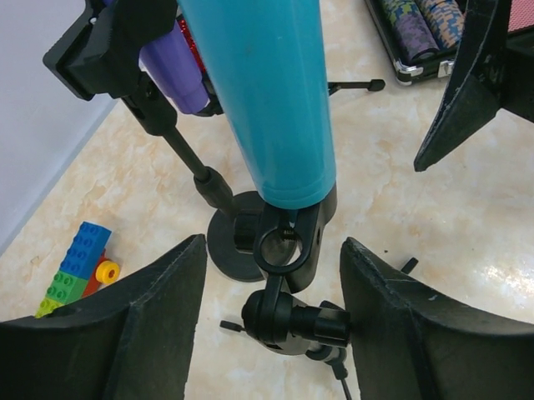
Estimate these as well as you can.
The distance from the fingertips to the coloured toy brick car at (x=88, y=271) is 14.1 inches.
